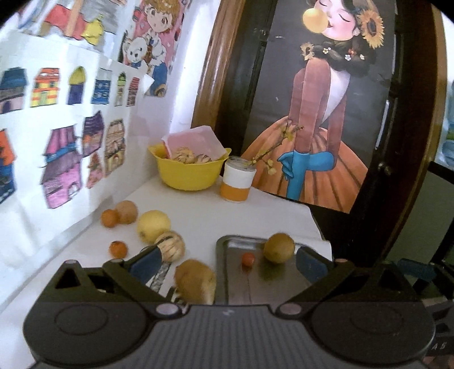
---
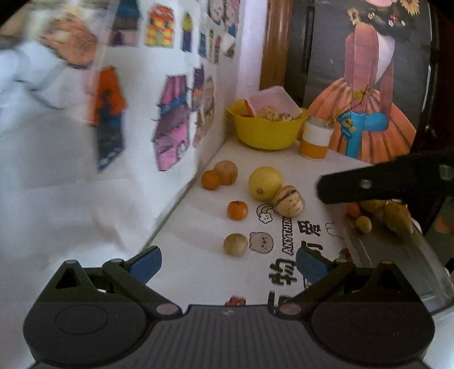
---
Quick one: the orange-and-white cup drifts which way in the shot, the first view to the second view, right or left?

right

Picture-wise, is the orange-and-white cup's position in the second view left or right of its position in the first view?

right

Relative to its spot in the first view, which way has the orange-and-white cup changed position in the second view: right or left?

right

